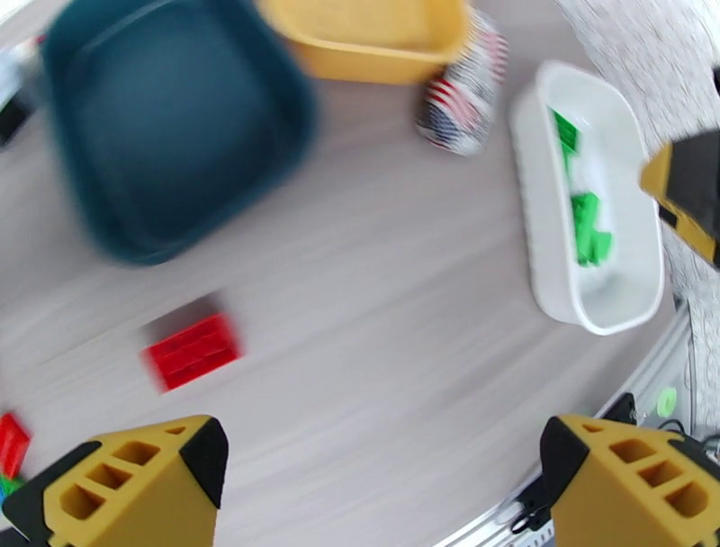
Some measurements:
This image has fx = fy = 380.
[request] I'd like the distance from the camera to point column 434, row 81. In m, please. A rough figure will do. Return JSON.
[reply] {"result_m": 0.28}
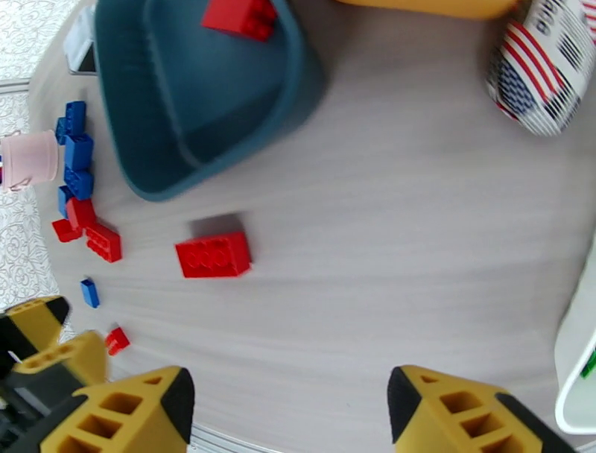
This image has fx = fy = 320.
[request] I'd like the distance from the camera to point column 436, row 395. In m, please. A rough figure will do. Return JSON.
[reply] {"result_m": 0.07}
